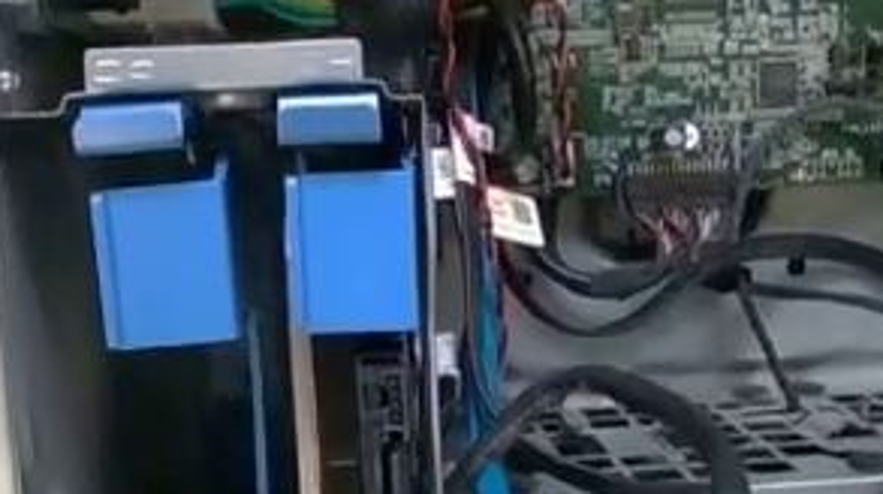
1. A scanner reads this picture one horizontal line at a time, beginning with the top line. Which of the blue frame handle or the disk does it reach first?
the blue frame handle
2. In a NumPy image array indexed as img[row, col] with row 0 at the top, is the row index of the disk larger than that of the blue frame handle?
yes
